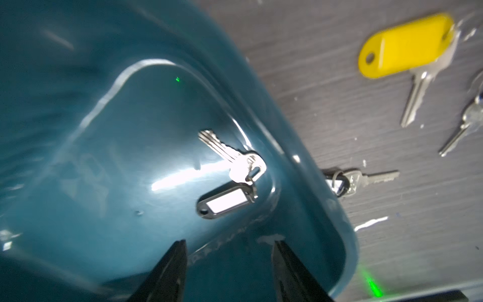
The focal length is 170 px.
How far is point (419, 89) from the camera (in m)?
0.107
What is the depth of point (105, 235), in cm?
14.5
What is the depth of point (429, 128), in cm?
12.1
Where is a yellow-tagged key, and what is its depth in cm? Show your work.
Pixel: (406, 46)
Edges: (400, 25), (413, 67)
Apparent size = √((413 − 400)² + (67 − 25)²) = 44 px
Actual size ≈ 2.4 cm
Depth = focal length × actual size / apparent size = 170 × 2.4 / 44 = 9.3 cm
